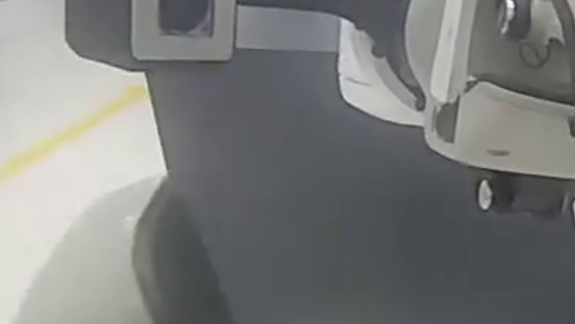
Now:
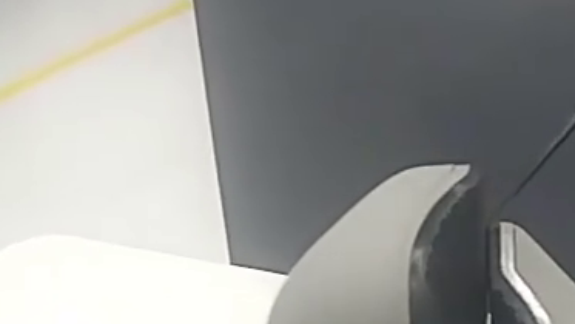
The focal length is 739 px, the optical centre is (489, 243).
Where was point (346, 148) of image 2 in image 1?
[312, 230]
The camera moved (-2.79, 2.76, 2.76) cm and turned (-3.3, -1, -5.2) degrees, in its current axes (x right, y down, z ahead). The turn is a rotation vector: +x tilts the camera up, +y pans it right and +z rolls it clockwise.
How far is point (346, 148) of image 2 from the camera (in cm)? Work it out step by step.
Match in image 1: (312, 230)
Lens distortion: small
Corrected for the turn = (312, 230) rotated by (3.3, 1, 5.2) degrees = (329, 172)
Disparity in y = 172 - 148 = 24 px
Pixels from centre = 172 - 243 = -71 px
Depth = (focal length * move down - pixels from centre * move ahead) / disparity = (739 * 2.76 - (-71) * 2.76) / 24 = (2039.64 - (-195.96)) / 24 = 2235.6 / 24 = 93.1 cm
